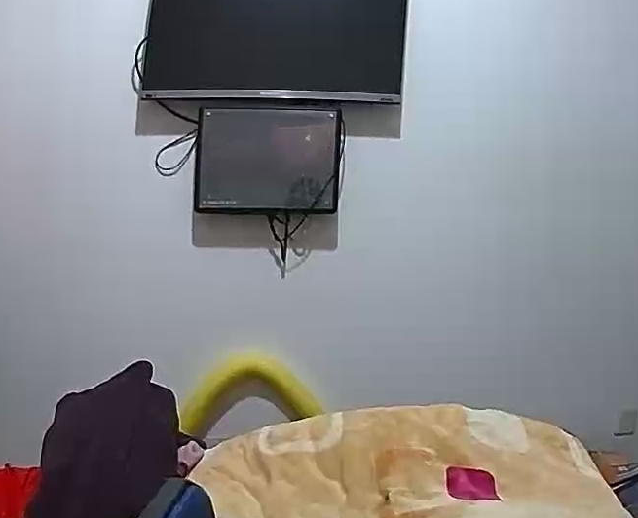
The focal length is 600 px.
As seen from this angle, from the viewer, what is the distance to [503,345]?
179.4cm

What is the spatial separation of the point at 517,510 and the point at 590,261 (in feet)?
3.978

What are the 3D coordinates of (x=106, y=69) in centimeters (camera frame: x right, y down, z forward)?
(-64.8, -55.5, 163.7)

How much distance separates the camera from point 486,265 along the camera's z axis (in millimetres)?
1765

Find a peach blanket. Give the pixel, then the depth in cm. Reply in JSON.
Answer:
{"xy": [405, 475], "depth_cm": 90.3}

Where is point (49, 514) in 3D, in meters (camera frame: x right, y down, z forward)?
(-0.462, 0.390, 0.843)

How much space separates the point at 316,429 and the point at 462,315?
889 mm

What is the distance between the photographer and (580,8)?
1.716 meters

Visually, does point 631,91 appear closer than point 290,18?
No

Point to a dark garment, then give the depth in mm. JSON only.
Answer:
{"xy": [103, 465], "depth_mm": 915}

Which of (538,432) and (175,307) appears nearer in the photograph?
(538,432)

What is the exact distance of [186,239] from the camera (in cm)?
169.6

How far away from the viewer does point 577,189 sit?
176.6 cm

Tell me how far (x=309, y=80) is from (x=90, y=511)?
1.210 metres

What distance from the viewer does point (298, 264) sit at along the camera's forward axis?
1.724m

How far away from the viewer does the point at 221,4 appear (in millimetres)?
1578

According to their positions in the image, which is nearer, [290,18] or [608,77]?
[290,18]

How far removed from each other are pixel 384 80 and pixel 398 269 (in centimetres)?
55.0

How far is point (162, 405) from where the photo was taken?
109.8cm
